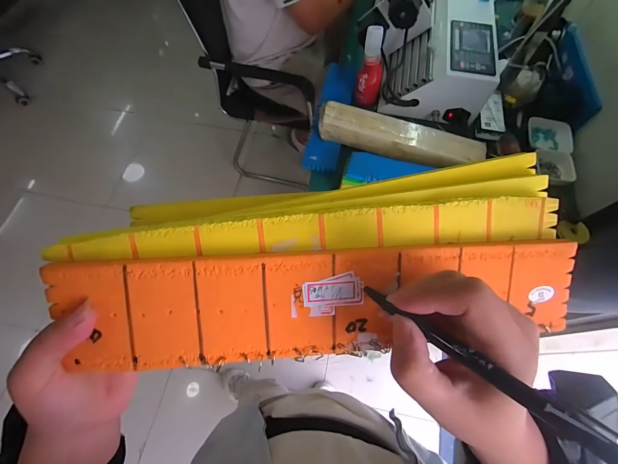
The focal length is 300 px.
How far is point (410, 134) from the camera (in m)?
0.665
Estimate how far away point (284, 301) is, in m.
0.196
